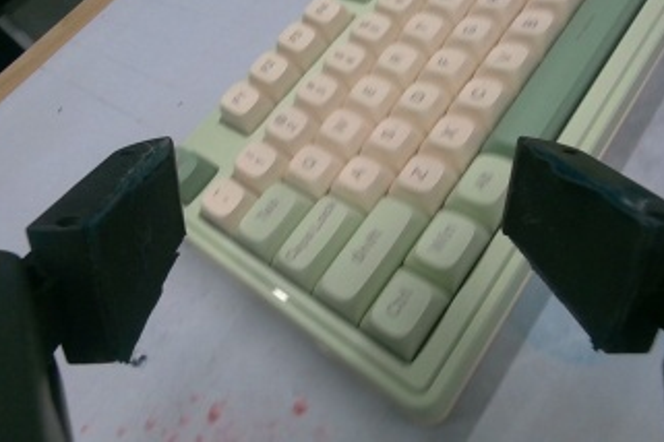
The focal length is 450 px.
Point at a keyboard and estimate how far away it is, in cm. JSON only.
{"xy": [464, 48], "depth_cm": 17.1}
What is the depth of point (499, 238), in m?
0.14
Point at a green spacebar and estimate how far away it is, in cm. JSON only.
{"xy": [545, 106], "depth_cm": 14.8}
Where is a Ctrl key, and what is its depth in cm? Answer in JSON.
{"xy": [410, 304], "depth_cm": 12.7}
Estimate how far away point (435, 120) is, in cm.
16.2
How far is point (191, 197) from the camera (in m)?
0.18
